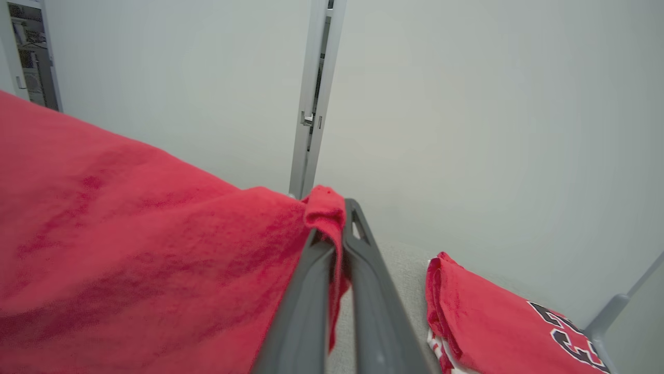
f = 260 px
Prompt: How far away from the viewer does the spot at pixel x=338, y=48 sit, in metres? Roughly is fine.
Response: ~0.66 metres

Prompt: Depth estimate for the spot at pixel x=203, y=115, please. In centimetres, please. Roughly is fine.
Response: ~83 centimetres

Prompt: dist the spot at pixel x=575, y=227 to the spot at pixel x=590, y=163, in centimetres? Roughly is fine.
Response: ~17 centimetres

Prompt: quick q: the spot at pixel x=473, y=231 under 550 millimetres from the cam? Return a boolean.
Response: False

